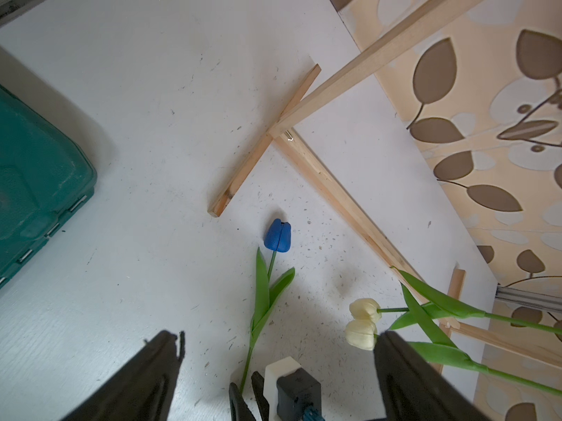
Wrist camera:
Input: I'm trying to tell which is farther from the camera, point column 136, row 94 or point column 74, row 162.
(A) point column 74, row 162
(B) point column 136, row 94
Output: (B) point column 136, row 94
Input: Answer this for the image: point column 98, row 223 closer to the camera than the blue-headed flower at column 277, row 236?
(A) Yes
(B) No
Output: (A) Yes
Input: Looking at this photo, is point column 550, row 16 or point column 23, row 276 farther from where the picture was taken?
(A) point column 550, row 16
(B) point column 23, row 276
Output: (A) point column 550, row 16
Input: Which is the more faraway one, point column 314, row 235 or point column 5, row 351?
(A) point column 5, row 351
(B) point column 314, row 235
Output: (B) point column 314, row 235
